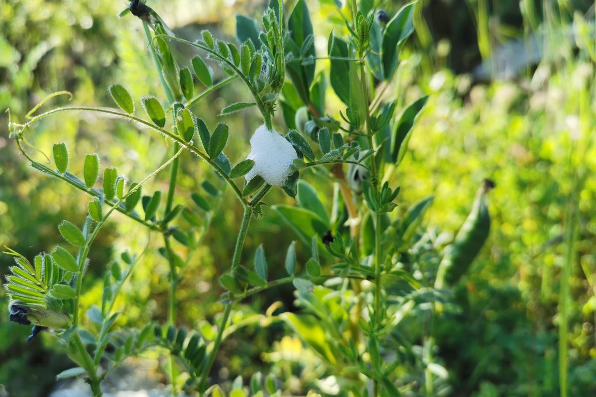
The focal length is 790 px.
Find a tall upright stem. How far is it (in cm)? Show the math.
Location: (229, 304)
Edge pixels: (204, 388), (248, 207)
Size in pixels = sqrt((248 - 204)^2 + (388 - 207)^2) = 186 px
Physical size: about 5.3 cm
Depth = focal length * physical size / size in pixels = 790 * 5.3 / 186 = 22.5 cm
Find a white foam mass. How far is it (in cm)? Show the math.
Location: (270, 157)
Edge pixels: (263, 124), (277, 185)
Size in pixels = sqrt((277 - 263)^2 + (185 - 124)^2) = 63 px
Physical size: about 1.7 cm
Depth = focal length * physical size / size in pixels = 790 * 1.7 / 63 = 21.3 cm
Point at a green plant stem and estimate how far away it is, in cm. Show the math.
Location: (154, 128)
Edge pixels: (41, 113), (247, 204)
Size in pixels = sqrt((247 - 41)^2 + (204 - 113)^2) = 225 px
Physical size: about 5.9 cm
Depth = focal length * physical size / size in pixels = 790 * 5.9 / 225 = 20.7 cm
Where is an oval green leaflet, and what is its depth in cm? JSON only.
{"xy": [90, 169], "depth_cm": 21.5}
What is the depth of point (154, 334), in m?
0.253
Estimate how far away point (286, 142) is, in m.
0.212
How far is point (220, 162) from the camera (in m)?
0.218
